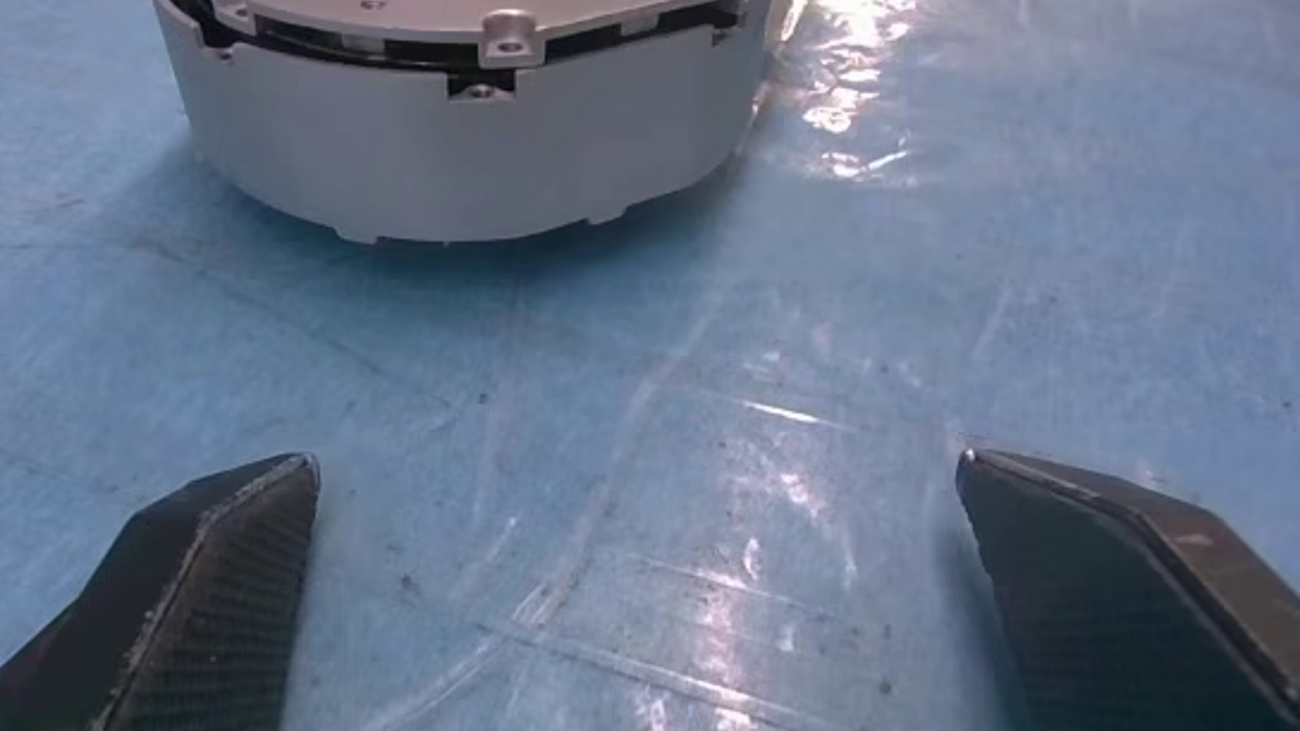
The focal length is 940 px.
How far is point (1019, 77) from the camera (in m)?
0.18
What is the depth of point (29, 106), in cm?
17.5
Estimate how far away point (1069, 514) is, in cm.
8.0
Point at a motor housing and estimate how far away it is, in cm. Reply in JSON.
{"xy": [467, 120], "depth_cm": 11.5}
